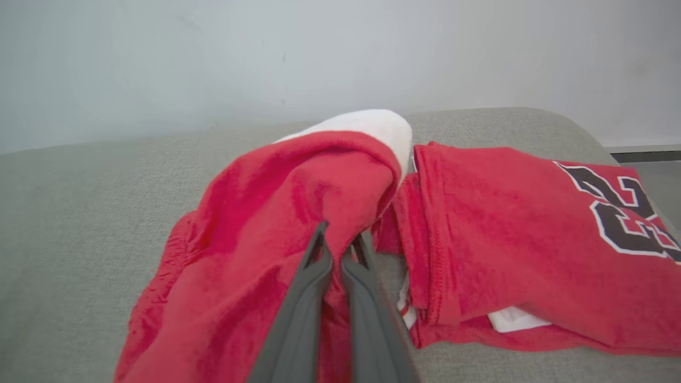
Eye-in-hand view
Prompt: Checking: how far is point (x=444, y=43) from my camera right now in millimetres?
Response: Roughly 464 mm

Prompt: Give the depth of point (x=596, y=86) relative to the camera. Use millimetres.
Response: Roughly 511 mm

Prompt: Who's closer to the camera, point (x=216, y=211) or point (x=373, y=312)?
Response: Point (x=373, y=312)

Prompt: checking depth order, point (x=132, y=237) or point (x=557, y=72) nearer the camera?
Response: Point (x=132, y=237)

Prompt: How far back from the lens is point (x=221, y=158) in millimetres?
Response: Roughly 292 mm

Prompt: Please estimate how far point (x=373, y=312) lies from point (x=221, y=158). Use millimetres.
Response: Roughly 279 mm

